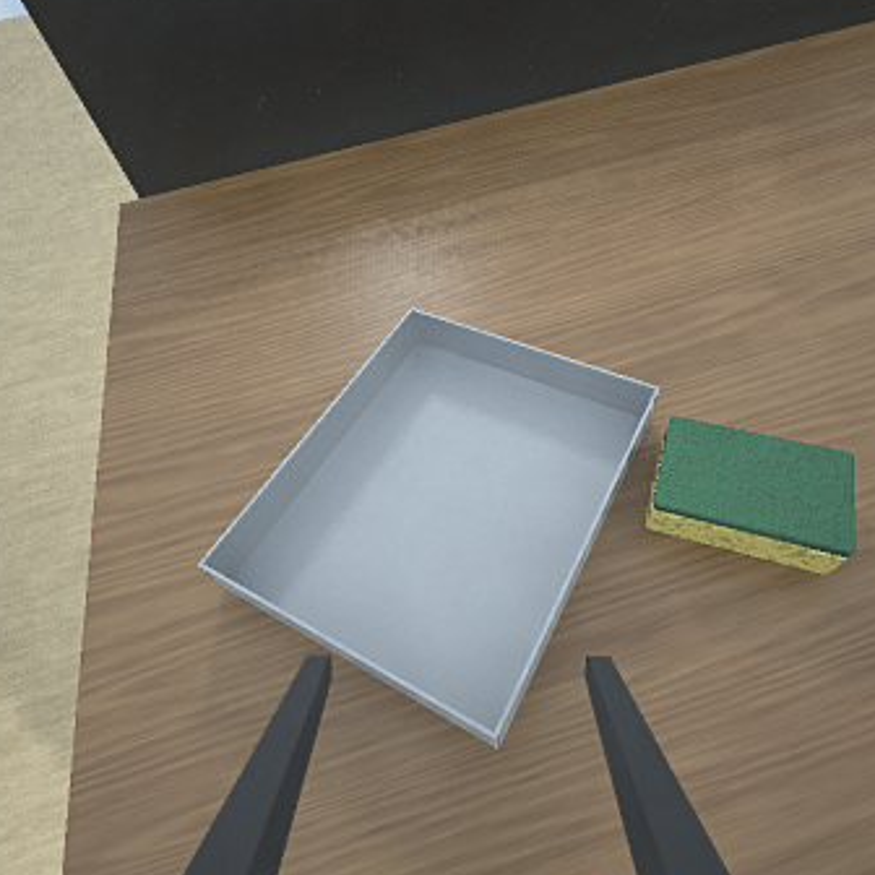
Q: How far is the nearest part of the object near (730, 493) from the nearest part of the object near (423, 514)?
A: 11 mm
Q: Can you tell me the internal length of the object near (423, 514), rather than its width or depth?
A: 197 mm
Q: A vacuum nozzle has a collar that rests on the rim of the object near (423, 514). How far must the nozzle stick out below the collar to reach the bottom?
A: 28 mm
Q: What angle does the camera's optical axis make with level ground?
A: 53 degrees
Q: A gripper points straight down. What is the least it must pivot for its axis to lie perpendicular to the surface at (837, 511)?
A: 0 degrees
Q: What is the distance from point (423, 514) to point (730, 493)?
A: 159 mm
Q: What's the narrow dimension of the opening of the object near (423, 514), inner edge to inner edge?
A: 161 mm
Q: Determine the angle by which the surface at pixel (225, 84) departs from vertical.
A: 0 degrees
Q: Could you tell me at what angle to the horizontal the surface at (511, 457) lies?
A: 0 degrees
